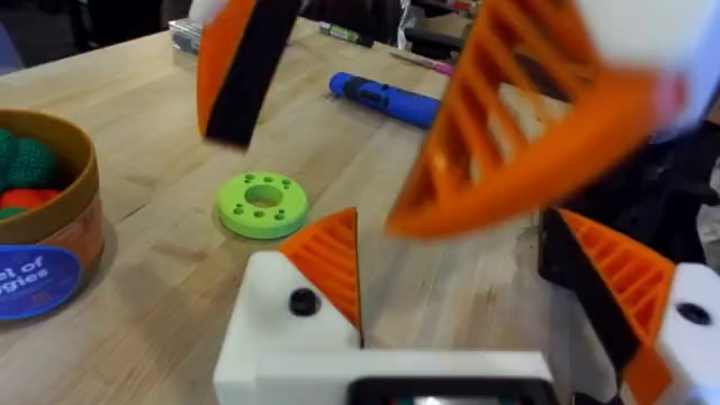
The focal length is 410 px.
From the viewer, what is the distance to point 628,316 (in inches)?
4.61

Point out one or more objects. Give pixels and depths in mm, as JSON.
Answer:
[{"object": "bucket", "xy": [51, 225], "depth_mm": 247}]

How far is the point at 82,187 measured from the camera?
0.862ft

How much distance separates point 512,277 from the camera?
41.9 cm

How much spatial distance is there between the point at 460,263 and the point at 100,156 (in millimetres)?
396

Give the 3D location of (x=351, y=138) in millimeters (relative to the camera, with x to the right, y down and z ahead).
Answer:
(-7, -95, 576)

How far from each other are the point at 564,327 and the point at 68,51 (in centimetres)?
283.8

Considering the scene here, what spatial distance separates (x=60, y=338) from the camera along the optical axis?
279 millimetres

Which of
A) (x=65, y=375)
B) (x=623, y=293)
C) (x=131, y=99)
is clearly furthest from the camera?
(x=131, y=99)

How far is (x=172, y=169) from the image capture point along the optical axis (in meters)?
0.443

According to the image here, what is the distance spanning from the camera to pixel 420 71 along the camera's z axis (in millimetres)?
855

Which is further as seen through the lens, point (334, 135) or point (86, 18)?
point (86, 18)

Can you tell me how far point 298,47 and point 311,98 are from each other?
22.4cm

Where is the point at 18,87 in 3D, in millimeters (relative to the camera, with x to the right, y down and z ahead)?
(-420, -148, 509)

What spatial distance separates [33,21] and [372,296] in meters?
3.189

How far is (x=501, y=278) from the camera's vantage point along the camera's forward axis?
16.29 inches

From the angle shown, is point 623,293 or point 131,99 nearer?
point 623,293

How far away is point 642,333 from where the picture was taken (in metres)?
0.111
